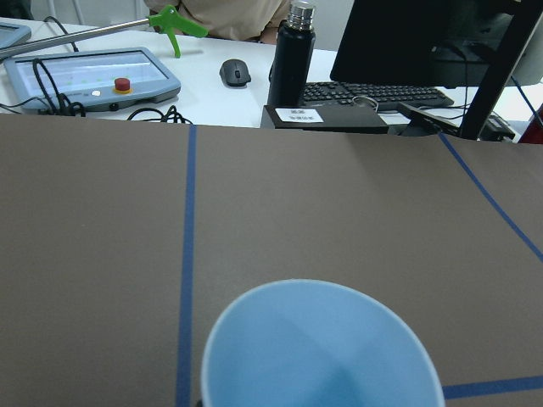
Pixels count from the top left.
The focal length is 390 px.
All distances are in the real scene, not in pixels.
(1) How far is it from pixel (496,180) over to pixel (405,332)?
Solution: roughly 19.9 inches
(2) How far are pixel (182,303) and pixel (81,266) from each other?
Solution: roughly 3.9 inches
(3) Can you tell if pixel (370,341) is more than 10 inches away from the camera?
Solution: no
(4) I wonder if pixel (81,266) is further away from the camera than pixel (71,195).
Solution: no
